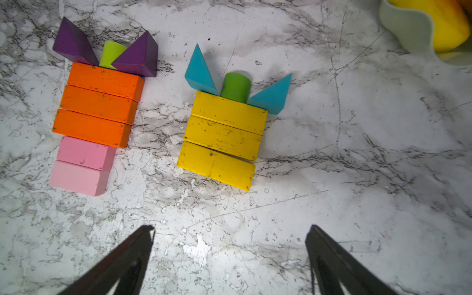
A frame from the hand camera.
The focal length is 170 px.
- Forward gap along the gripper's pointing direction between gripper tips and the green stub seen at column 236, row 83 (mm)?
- Roughly 150 mm.
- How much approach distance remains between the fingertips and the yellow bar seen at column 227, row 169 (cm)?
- 10.0 cm along the approach axis.
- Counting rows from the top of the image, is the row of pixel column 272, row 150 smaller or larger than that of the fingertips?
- The row number is smaller for pixel column 272, row 150.
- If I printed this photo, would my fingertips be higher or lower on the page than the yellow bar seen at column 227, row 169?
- In the photo, the fingertips appear lower than the yellow bar seen at column 227, row 169.
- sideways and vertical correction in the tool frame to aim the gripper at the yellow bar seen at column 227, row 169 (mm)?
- Go 6 mm left and 25 mm down.
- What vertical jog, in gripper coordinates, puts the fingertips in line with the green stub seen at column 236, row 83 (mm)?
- Move the gripper 59 mm up.
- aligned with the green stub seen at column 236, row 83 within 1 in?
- No.
